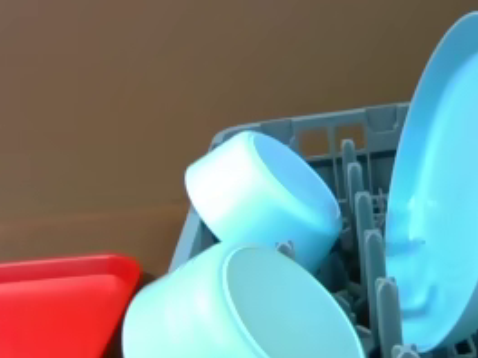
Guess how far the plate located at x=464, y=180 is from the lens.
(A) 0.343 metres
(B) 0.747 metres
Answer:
(A)
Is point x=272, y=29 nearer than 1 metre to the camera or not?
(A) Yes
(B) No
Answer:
(A)
